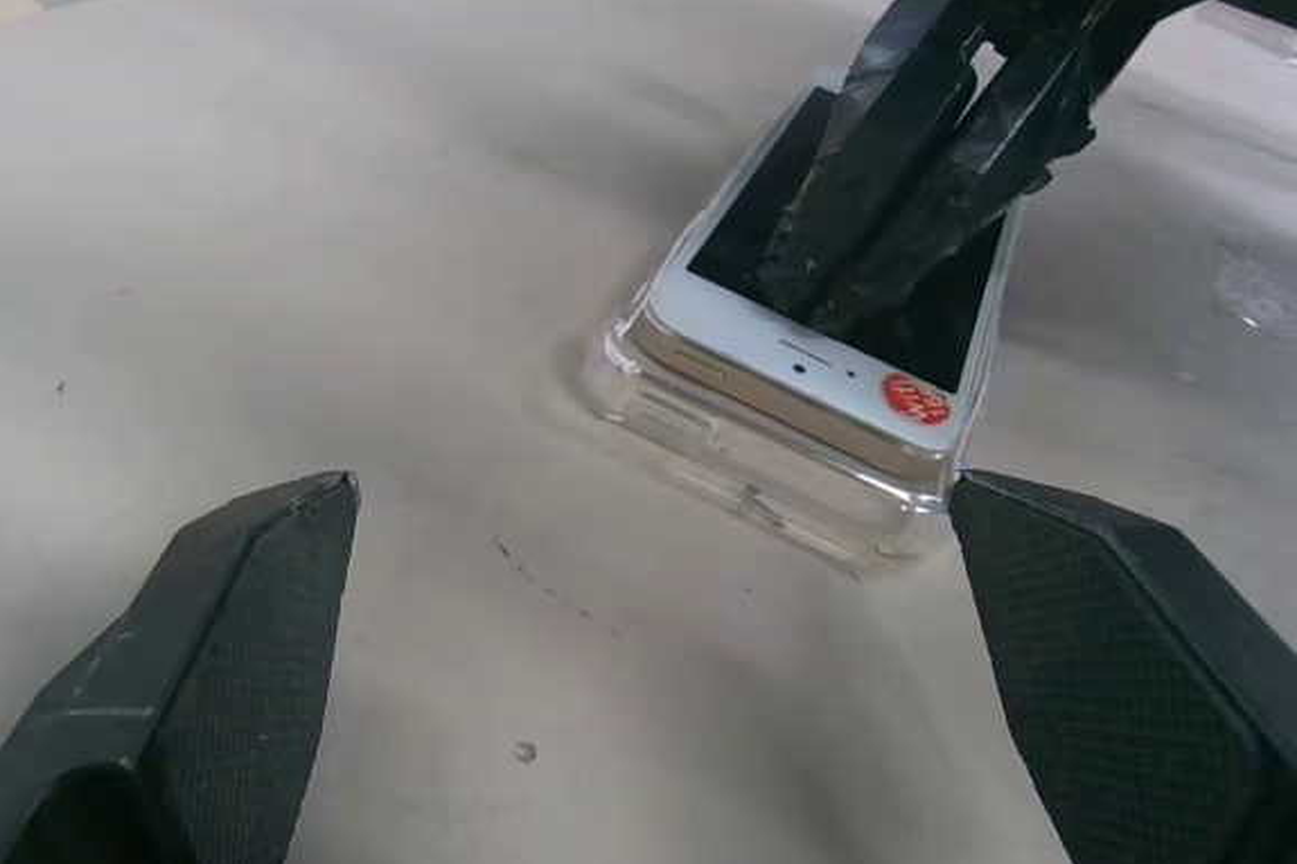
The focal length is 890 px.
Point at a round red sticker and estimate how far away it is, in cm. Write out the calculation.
Pixel: (914, 400)
Edges: (882, 383), (947, 419)
Size in the image = √((947 - 882)² + (419 - 383)²) = 74 px
Actual size ≈ 1.1 cm
Depth = focal length · actual size / size in the image = 890 · 1.1 / 74 = 13.2 cm
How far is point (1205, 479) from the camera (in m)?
0.16
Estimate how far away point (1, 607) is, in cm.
9.4
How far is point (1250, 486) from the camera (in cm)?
16.4
